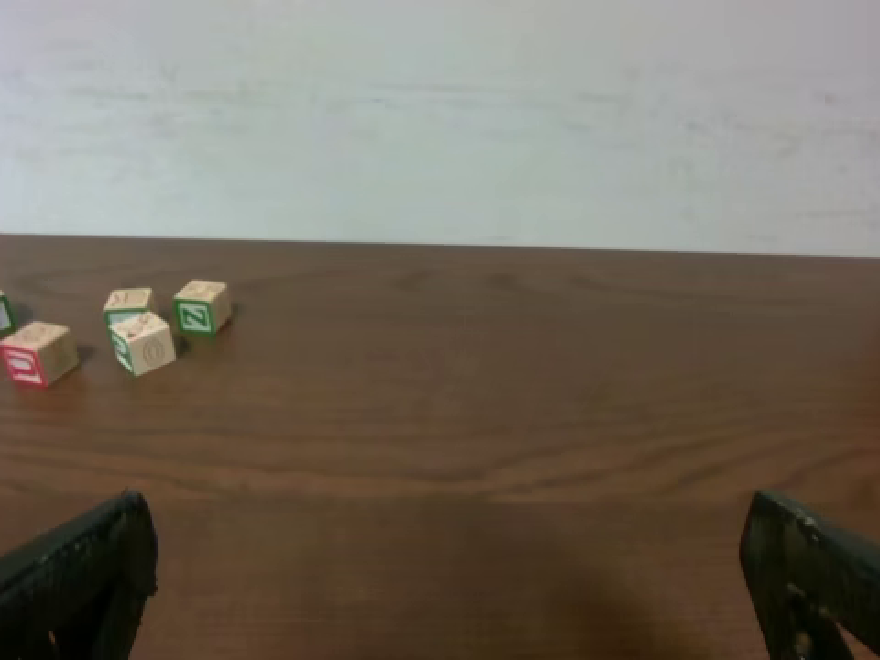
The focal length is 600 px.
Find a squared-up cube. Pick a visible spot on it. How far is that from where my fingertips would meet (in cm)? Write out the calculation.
Where the fingertips would meet: pixel (436, 545), depth: about 9.5 cm
Squared-up cube: pixel (37, 349), depth: about 37.6 cm
Forward = object depth - fingertip depth = 37.6 - 9.5 = 28.1 cm
Right of the fingertips: about -25.5 cm
Down from the fingertips: about -2.1 cm
Straight-line distance = sqrt(forward^2 + right^2 + down^2) = sqrt(28.1^2 + (-25.5)^2 + (-2.1)^2) = 38.0 cm
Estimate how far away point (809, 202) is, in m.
0.614
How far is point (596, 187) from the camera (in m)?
0.601
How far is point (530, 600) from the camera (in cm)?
27.2
